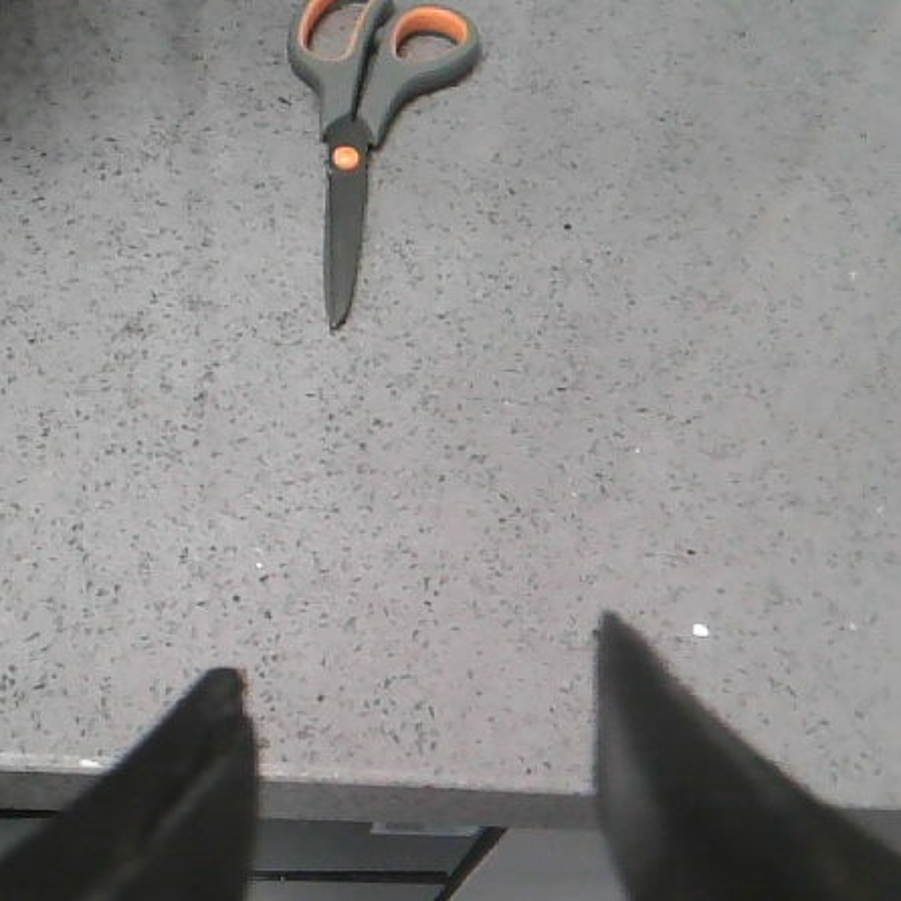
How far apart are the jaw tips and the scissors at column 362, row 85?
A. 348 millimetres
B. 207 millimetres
A
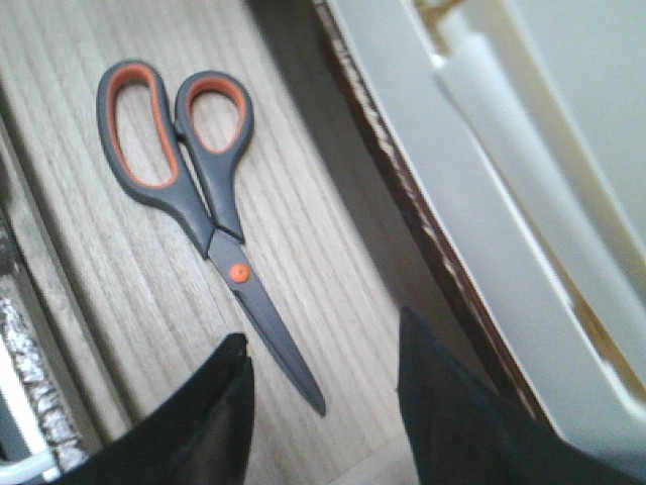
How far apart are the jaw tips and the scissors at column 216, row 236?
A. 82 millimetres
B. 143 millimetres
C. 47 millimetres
B
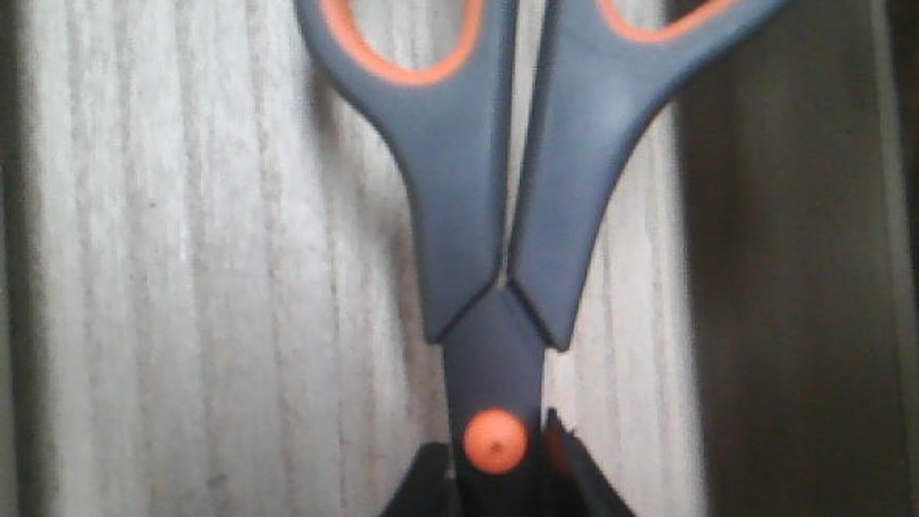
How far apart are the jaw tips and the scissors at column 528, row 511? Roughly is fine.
8 millimetres
